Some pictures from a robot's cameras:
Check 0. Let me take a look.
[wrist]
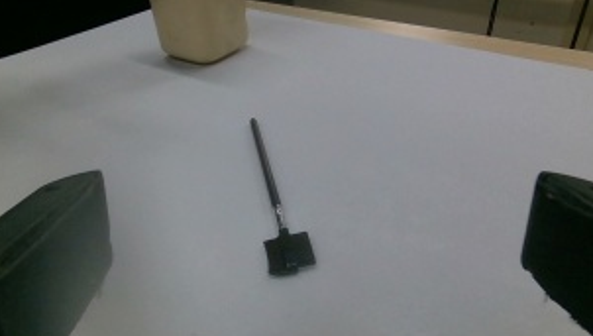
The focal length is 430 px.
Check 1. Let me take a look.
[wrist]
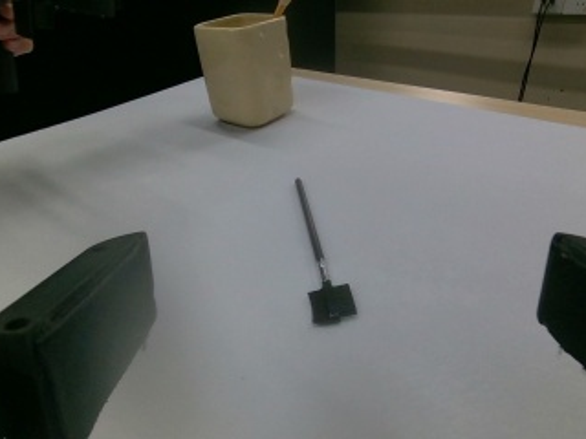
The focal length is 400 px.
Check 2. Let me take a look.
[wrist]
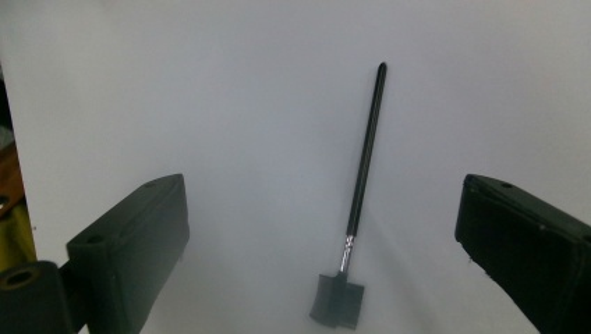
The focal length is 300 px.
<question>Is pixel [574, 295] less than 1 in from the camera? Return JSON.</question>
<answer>{"answer": false}</answer>
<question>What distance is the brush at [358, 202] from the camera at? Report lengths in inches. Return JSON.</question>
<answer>{"answer_in": 6.9}</answer>
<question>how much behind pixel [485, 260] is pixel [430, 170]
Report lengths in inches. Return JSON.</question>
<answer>{"answer_in": 3.7}</answer>
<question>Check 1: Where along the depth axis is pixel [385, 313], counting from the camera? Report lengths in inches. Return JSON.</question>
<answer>{"answer_in": 8.7}</answer>
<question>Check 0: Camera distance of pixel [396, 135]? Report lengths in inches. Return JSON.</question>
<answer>{"answer_in": 12.8}</answer>
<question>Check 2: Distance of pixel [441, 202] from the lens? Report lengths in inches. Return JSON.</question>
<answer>{"answer_in": 6.9}</answer>
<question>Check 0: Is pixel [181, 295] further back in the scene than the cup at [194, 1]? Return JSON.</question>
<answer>{"answer": false}</answer>
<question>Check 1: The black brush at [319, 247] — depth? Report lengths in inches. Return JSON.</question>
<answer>{"answer_in": 10.6}</answer>
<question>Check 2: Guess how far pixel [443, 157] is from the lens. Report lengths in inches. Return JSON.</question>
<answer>{"answer_in": 7.1}</answer>
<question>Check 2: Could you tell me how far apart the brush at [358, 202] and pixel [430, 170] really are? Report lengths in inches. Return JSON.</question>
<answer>{"answer_in": 1.9}</answer>
